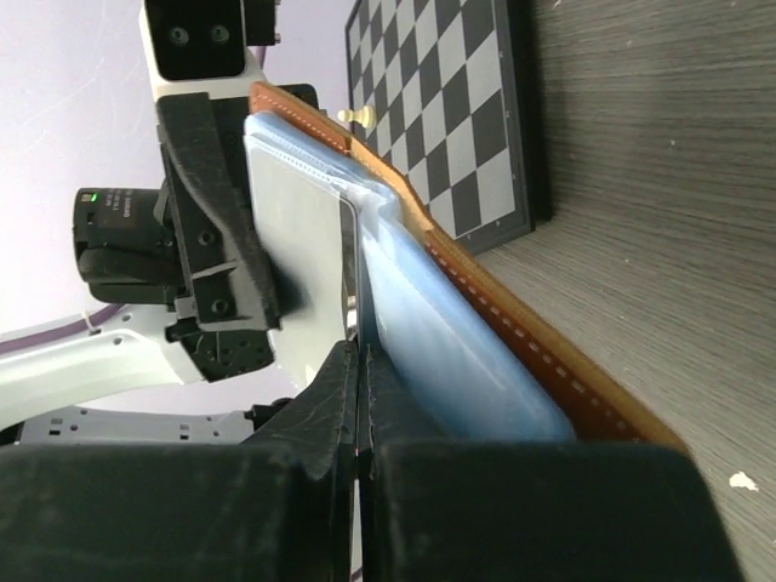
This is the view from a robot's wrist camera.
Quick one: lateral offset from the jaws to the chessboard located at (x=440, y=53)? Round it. Just about 5 cm to the right.
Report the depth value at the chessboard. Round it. Roughly 36 cm.
